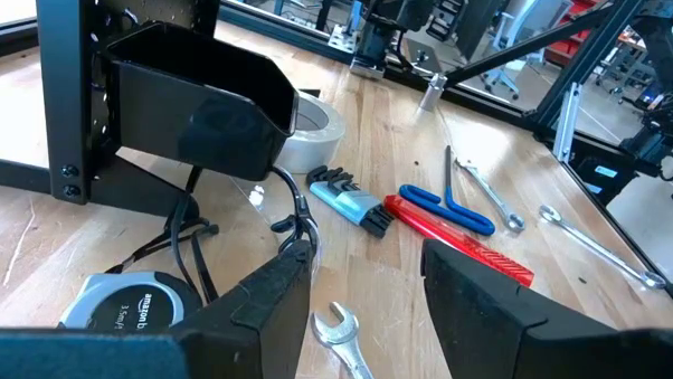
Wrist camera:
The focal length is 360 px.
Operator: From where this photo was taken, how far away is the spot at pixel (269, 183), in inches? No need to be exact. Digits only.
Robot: 13
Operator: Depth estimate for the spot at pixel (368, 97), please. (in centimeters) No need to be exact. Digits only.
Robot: 57
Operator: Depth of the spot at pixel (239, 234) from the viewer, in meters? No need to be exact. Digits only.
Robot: 0.26
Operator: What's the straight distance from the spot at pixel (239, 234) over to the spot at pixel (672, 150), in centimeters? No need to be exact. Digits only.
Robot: 88
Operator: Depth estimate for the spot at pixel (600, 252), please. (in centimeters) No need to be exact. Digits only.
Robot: 41
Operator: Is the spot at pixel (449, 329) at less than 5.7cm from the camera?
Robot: No.
